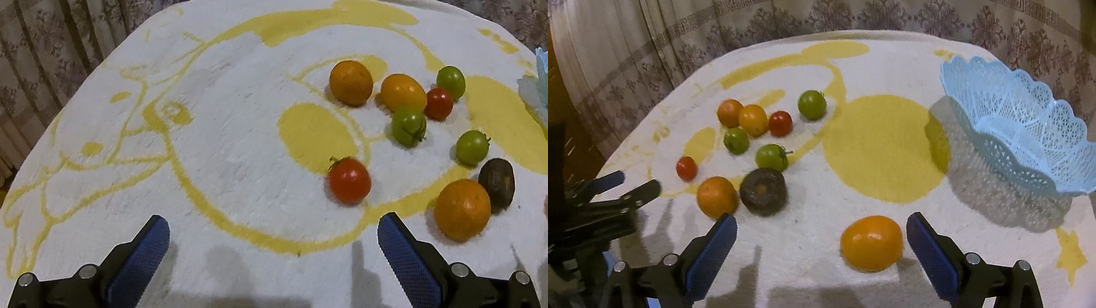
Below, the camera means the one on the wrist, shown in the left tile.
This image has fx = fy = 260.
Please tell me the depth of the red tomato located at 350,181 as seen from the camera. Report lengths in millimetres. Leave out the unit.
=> 144
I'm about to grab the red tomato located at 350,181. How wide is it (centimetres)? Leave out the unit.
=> 2.9
